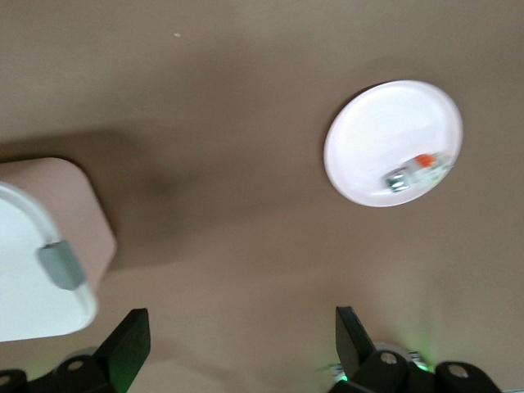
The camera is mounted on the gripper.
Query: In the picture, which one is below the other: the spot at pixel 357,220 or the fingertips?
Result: the fingertips
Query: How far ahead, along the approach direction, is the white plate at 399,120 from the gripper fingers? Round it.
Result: 29 cm
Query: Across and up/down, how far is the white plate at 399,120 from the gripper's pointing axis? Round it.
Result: 20 cm right, then 13 cm up
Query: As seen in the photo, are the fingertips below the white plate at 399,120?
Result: yes
